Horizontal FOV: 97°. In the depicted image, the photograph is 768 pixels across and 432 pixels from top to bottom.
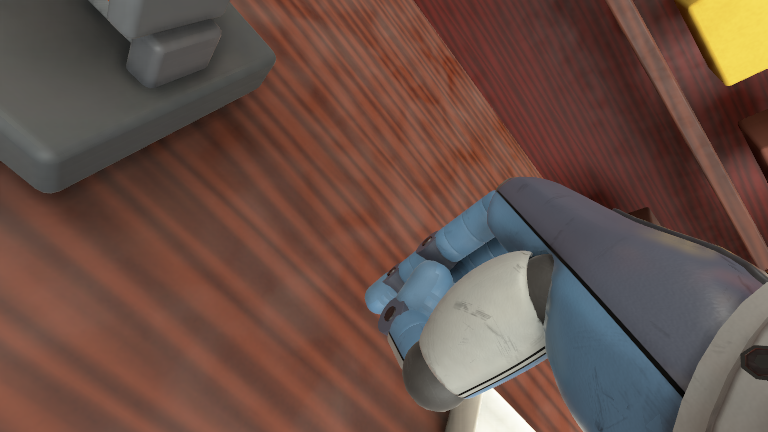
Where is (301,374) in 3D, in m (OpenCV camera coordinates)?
(-0.042, 0.081, 0.175)

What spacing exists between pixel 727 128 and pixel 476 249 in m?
1.35

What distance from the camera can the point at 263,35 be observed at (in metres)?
0.25

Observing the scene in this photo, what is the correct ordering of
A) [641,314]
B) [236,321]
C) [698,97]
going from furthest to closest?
[698,97], [236,321], [641,314]

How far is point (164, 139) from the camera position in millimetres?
173

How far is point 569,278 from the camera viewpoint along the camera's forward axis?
6.6 cm

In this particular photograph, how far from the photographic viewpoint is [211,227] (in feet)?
0.57

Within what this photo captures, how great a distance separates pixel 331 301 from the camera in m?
0.20

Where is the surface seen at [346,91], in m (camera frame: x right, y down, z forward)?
(-0.031, -0.104, 0.287)

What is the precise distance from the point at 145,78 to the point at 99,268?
0.08 metres

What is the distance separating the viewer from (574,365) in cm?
6.1

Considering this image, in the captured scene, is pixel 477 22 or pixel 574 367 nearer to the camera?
pixel 574 367

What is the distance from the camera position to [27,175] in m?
0.11

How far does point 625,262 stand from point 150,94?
0.525 ft

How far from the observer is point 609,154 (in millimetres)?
1194

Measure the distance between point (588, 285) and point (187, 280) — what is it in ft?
0.52

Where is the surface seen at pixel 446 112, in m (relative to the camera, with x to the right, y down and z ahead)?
(0.072, -0.120, 0.396)

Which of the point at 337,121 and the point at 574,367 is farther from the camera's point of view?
the point at 337,121

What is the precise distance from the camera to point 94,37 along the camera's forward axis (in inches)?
4.94

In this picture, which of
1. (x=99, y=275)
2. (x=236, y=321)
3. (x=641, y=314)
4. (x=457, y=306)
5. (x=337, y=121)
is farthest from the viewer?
(x=337, y=121)

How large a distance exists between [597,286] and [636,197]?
58.27 inches

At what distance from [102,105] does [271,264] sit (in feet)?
0.33

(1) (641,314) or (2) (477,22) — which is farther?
(2) (477,22)
